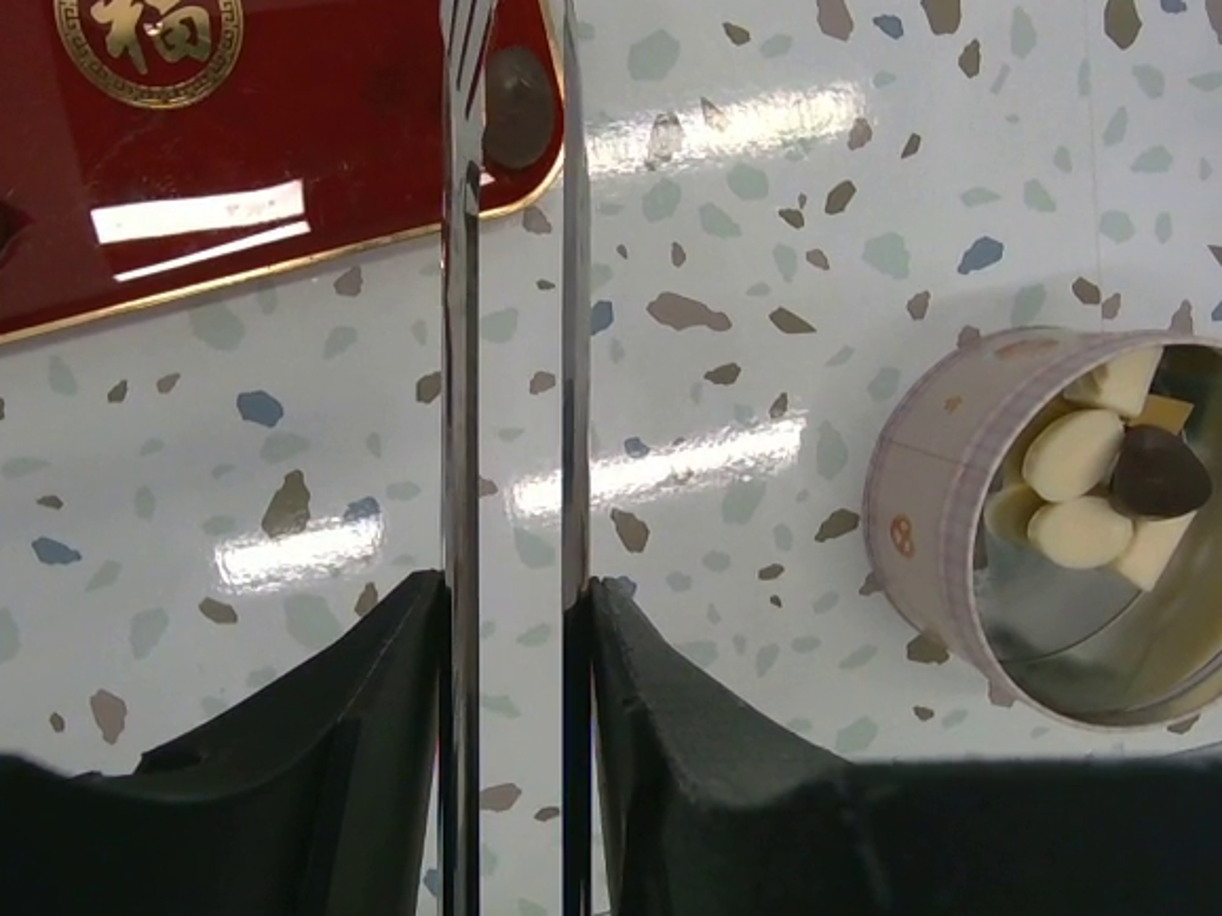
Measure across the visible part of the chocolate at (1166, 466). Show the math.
Physical span: about 3.0 cm
Opposite edges: (1150, 517), (1177, 437)
Span in the image = sqrt((1177 - 1150)^2 + (517 - 437)^2) = 84 px
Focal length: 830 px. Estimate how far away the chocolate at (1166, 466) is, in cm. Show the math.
Distance from the camera = focal length * physical span / span in the image = 830 * 3.0 / 84 = 29.6 cm
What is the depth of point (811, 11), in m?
0.28
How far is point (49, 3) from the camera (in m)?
0.25
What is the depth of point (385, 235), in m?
0.27
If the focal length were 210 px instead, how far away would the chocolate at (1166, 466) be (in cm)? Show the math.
Distance from the camera = focal length * physical span / span in the image = 210 * 3.0 / 84 = 7.5 cm
